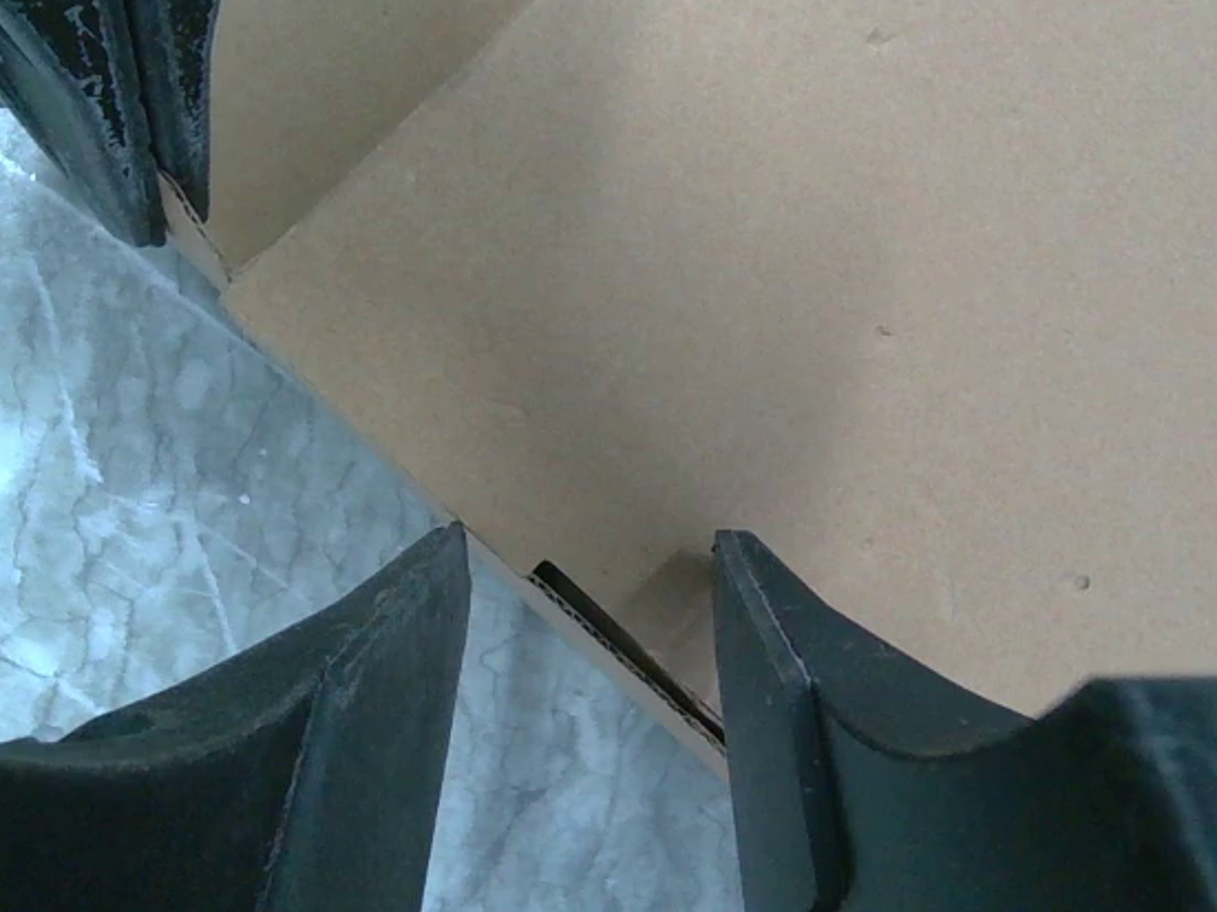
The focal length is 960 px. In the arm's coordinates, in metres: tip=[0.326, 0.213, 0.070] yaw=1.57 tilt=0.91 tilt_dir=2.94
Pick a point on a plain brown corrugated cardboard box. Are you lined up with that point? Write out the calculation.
Plain brown corrugated cardboard box: at (957, 246)
Where the gripper would land if lowered vertically: (590, 559)
Offset right in the image: about 0.063 m
Offset up in the image: about 0.052 m
Image right, in the arm's axes = (cos(yaw), sin(yaw)) = (cos(1.57), sin(1.57)) = (0.001, 1.000)
Image up, in the arm's axes = (-sin(yaw), cos(yaw)) = (-1.000, 0.001)
Move = offset right * image right + offset up * image up = 0.063 * (0.001, 1.000) + 0.052 * (-1.000, 0.001) = (-0.052, 0.063) m
Target = tip + move = (0.326, 0.213) + (-0.052, 0.063) = (0.274, 0.276) m
Length of the move = sqrt((-0.052)^2 + 0.063^2) = 0.082 m
Lined up (within 0.02 m)? 0.082 >= 0.02, so no
